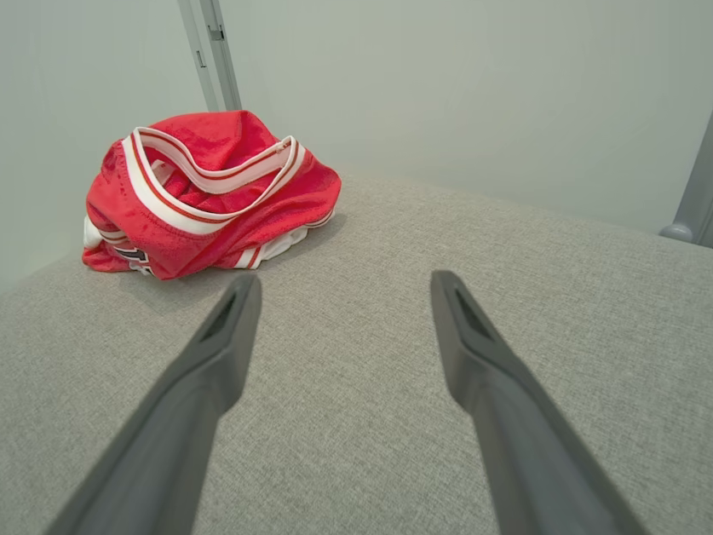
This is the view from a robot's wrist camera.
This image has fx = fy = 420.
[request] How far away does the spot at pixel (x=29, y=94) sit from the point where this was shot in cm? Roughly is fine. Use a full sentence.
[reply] The z-distance from the camera to the spot at pixel (x=29, y=94) is 67 cm.
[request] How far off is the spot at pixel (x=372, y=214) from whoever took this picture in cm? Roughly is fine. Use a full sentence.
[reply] The camera is separated from the spot at pixel (x=372, y=214) by 41 cm.
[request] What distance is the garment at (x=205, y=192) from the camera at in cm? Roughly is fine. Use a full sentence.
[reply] Seen from the camera, the garment at (x=205, y=192) lies at a depth of 34 cm.
